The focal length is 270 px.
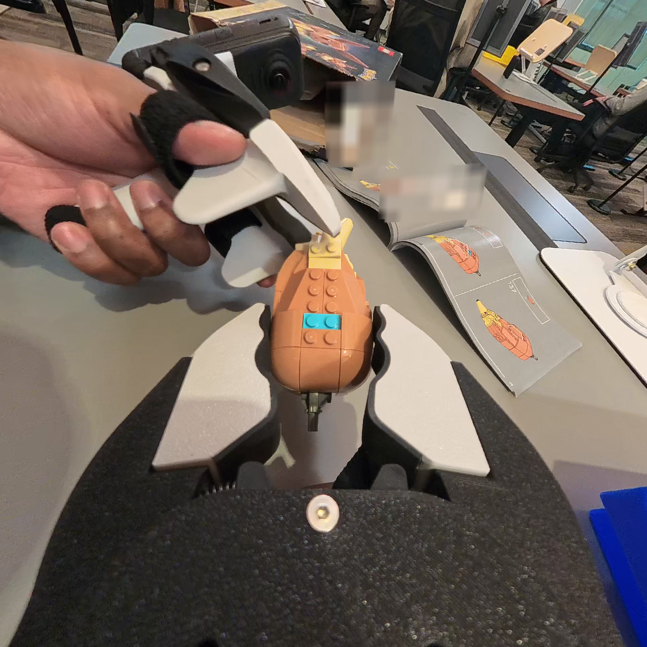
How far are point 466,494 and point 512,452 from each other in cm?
1.8

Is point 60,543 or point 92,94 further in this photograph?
point 92,94

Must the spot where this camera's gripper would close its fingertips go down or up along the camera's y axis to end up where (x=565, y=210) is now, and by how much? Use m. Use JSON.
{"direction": "up", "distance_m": 0.190}

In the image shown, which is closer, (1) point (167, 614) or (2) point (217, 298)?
(1) point (167, 614)

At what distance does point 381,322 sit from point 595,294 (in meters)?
0.388

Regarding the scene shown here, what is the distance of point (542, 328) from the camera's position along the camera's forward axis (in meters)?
0.281

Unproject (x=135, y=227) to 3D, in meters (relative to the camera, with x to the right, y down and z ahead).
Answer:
(-0.102, -0.052, 0.148)

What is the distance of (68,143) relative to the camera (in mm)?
129

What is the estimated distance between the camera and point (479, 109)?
3.895m

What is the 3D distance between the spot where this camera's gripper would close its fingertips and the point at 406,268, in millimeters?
175

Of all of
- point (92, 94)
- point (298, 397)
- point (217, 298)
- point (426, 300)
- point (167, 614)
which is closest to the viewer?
point (167, 614)

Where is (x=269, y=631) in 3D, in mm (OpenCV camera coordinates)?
(-7, 43, 38)

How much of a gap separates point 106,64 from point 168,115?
0.046 meters

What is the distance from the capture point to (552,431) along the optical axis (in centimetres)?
21.7

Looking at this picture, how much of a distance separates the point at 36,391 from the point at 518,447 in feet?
0.734

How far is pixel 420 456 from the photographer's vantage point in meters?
0.064

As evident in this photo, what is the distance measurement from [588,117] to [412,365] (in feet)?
13.932

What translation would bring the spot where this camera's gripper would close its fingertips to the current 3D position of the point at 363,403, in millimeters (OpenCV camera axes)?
(29, 65, 48)

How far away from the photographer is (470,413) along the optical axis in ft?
0.244

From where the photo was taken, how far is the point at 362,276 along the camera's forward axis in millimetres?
264

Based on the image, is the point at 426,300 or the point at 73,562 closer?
the point at 73,562

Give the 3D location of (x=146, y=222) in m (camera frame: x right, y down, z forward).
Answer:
(-0.092, -0.052, 0.141)

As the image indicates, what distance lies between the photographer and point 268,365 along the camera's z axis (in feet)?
0.358

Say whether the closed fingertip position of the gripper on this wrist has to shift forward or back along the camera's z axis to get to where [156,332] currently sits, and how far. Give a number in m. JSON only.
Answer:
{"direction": "forward", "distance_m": 0.041}

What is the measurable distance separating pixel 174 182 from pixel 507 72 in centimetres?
293.8

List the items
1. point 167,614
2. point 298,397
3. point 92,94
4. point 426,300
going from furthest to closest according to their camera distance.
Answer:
point 426,300 → point 298,397 → point 92,94 → point 167,614

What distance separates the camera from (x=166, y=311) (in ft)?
0.643
